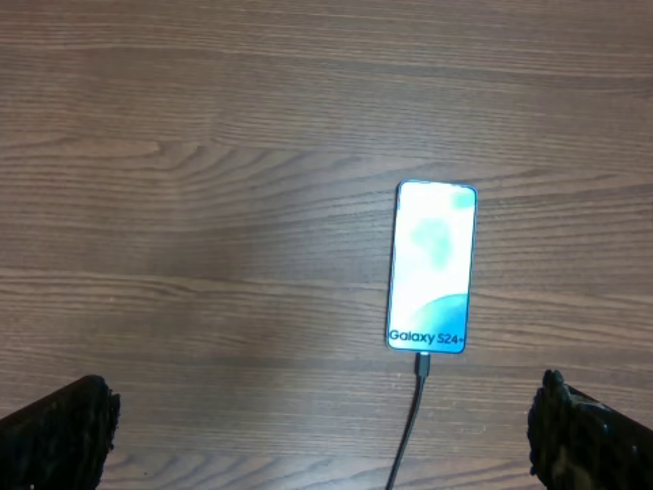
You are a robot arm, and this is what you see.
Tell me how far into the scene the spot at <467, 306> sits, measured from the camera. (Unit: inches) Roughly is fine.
about 16 in
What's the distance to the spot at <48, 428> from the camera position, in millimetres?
about 75 mm
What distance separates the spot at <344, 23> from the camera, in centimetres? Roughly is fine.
about 42 cm
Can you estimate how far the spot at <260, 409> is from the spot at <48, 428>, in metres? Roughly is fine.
about 0.35 m
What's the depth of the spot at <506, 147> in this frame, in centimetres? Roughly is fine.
about 43 cm
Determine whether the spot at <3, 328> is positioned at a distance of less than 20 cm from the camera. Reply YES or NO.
NO
